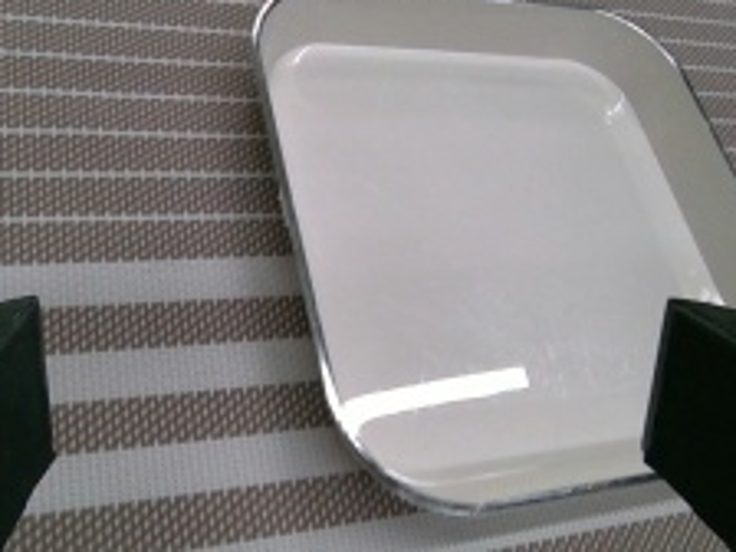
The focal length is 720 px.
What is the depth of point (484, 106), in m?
0.23
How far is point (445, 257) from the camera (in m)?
0.20
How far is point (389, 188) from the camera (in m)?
0.20
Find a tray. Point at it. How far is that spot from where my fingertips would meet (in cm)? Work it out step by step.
Where the fingertips would meet: pixel (346, 340), depth ≈ 11.4 cm
Tray: pixel (510, 228), depth ≈ 21.1 cm
Ahead = object depth − fingertip depth = 21.1 − 11.4 = 9.7 cm
Right of the fingertips ≈ 5.7 cm
Down from the fingertips ≈ -2.7 cm
Total distance = √(ahead² + right² + down²) = √(9.7² + 5.7² + (-2.7)²) = 11.6 cm
